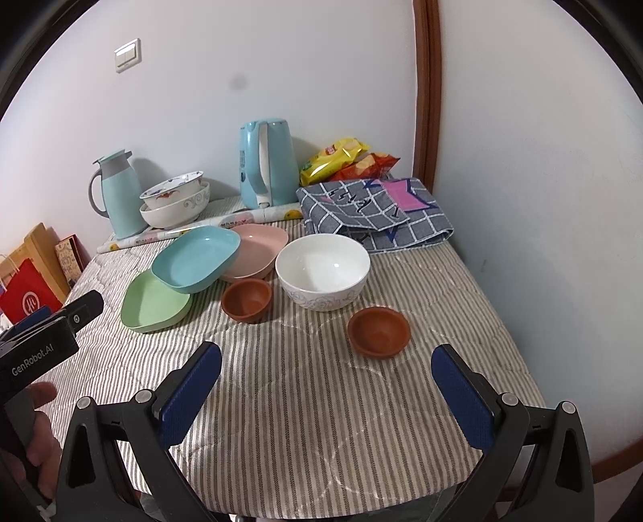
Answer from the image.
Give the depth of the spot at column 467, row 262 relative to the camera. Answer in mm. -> 555 millimeters
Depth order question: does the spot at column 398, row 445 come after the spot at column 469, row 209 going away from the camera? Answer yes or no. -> no
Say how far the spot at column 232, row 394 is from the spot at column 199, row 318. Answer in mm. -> 137 millimeters
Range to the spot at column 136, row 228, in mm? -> 524 millimeters
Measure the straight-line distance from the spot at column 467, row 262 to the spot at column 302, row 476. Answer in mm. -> 581 millimeters
